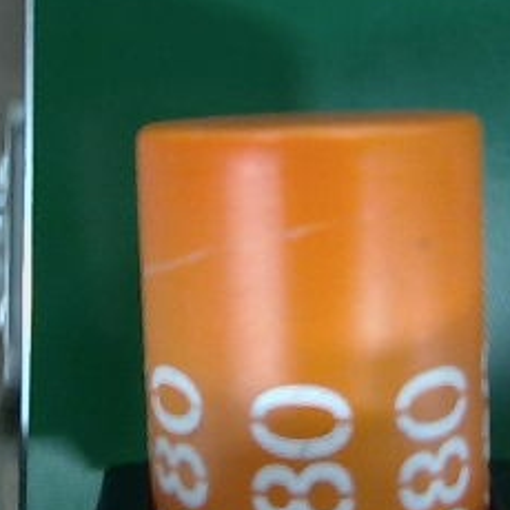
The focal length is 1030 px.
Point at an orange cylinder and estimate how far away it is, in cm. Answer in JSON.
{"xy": [311, 242], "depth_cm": 10.9}
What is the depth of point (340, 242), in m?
0.109
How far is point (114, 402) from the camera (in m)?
0.176
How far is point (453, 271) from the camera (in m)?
0.115
